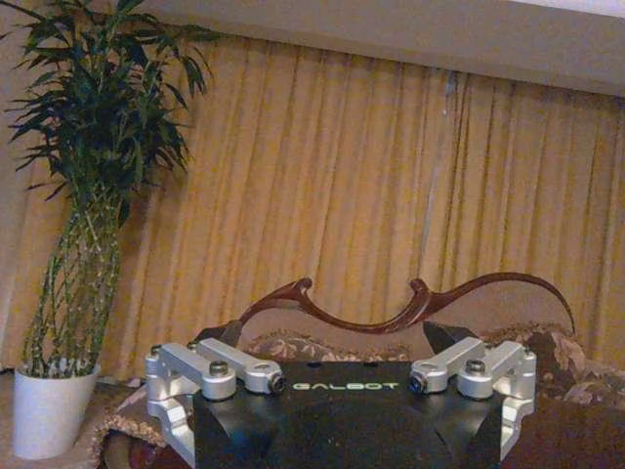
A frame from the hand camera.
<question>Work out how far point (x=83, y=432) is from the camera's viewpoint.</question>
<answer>5.9 ft</answer>
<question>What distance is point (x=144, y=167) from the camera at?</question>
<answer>5.5 ft</answer>
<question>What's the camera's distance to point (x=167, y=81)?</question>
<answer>7.9 ft</answer>
